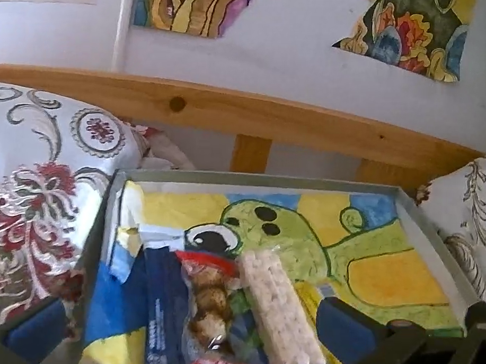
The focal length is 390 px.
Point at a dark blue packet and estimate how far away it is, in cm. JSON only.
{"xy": [162, 313], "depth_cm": 29.5}
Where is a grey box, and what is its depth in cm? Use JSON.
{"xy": [111, 202], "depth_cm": 37.2}
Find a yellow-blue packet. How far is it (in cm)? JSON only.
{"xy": [117, 324], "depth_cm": 28.1}
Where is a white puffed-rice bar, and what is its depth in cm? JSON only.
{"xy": [281, 313], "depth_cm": 28.9}
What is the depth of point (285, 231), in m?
0.407
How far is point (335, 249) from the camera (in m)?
0.394
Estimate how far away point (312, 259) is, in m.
0.380
